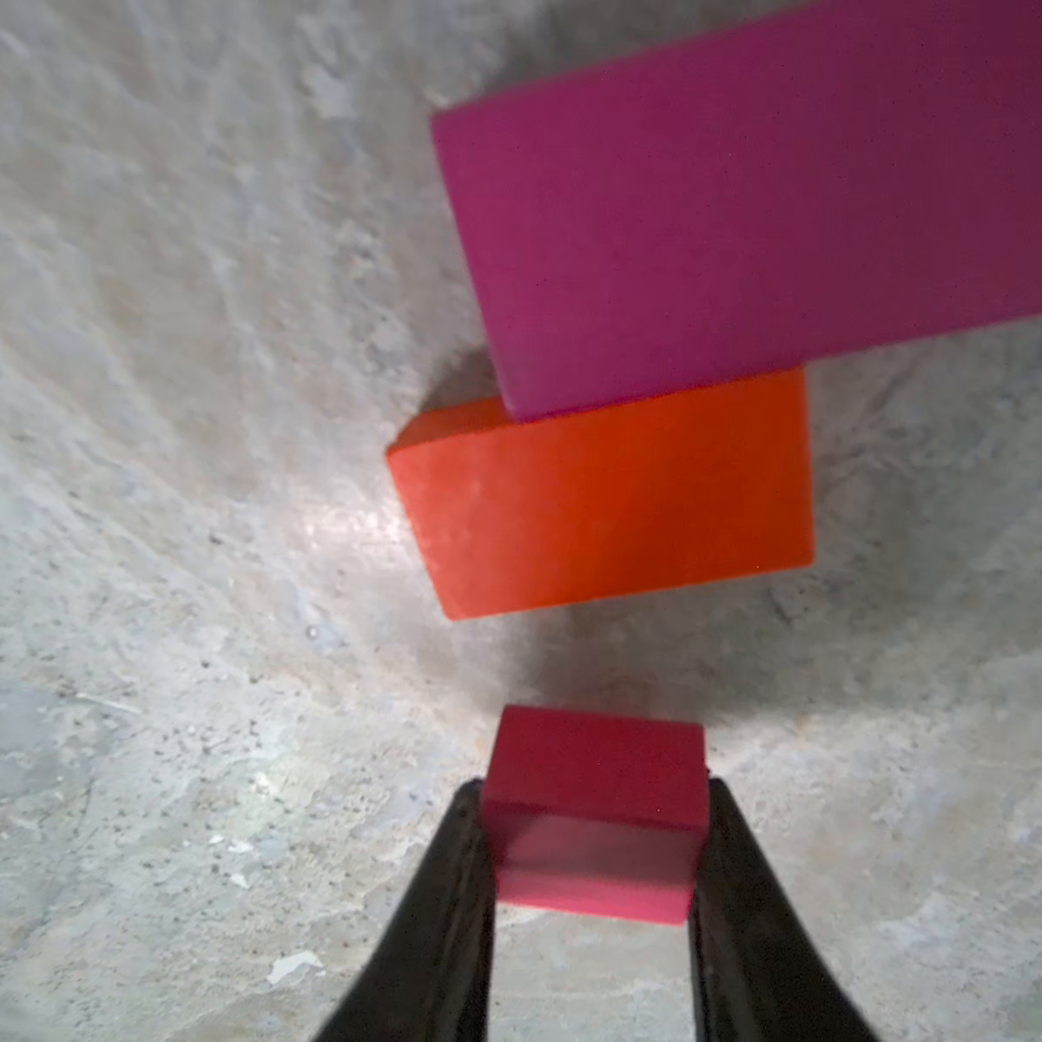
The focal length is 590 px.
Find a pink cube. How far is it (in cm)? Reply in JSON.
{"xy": [597, 787], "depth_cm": 8.3}
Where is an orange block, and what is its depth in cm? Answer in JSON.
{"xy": [655, 493], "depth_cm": 7.4}
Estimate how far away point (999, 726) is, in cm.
10.7
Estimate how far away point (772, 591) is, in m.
0.097
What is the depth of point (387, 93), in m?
0.068
